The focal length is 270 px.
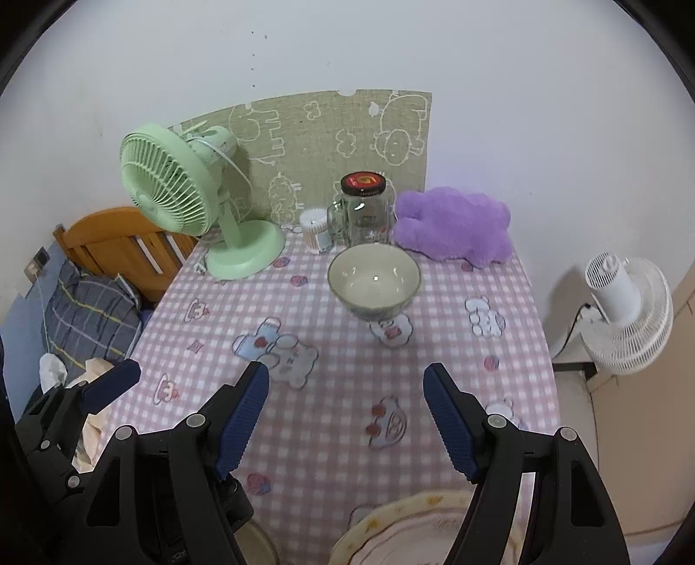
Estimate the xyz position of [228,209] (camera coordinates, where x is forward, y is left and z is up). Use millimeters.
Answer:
(438, 213, 162)

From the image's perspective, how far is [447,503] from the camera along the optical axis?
0.189 m

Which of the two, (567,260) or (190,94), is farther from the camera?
(567,260)

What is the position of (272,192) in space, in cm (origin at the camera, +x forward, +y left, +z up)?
(51.7, 15.3, 22.0)

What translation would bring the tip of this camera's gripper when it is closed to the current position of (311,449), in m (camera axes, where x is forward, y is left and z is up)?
(0.150, 0.041, -0.143)

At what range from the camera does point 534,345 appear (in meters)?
0.333

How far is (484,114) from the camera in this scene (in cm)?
32.4

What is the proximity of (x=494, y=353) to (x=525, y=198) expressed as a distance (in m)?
0.328

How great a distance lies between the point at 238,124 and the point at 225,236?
0.224 m

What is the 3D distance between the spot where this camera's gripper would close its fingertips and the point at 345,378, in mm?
218

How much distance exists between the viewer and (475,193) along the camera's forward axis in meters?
0.437

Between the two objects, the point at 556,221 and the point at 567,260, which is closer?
the point at 556,221

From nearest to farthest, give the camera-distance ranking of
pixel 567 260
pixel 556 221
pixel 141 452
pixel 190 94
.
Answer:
1. pixel 141 452
2. pixel 190 94
3. pixel 556 221
4. pixel 567 260

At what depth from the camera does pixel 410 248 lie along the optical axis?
0.464 m

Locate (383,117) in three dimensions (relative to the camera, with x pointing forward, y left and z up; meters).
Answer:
(0.370, -0.064, 0.302)

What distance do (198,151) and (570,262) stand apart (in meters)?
0.837

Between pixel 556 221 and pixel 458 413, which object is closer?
pixel 458 413

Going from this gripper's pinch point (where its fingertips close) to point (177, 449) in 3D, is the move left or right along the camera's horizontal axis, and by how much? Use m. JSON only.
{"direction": "left", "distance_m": 0.051}

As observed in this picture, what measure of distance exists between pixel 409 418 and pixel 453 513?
0.439ft

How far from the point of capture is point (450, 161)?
1.346ft

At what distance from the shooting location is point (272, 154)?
1.475 ft

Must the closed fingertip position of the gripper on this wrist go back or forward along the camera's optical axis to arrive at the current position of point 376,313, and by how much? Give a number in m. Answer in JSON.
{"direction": "forward", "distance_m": 0.201}

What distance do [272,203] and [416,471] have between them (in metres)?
0.548

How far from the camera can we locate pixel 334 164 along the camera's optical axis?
45.5 cm

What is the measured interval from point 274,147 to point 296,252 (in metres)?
0.211

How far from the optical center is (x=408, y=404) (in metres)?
0.306

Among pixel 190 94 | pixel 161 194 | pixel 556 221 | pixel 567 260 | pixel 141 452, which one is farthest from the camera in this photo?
pixel 567 260
